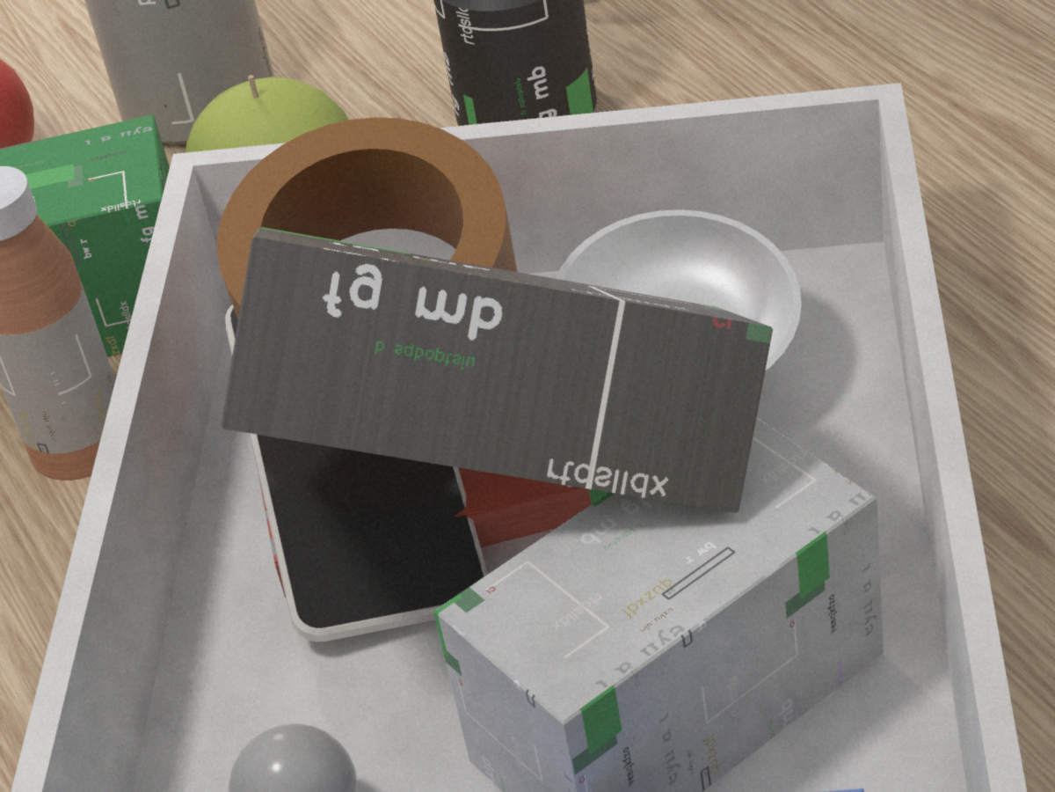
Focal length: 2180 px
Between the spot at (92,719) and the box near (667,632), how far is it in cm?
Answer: 19.3 cm
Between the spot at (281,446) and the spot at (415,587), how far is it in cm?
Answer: 7.7 cm
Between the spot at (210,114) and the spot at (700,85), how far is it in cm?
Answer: 23.5 cm
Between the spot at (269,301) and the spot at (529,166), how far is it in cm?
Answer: 24.6 cm
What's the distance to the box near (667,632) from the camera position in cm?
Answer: 66.8 cm
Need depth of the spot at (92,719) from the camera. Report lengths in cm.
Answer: 71.3 cm
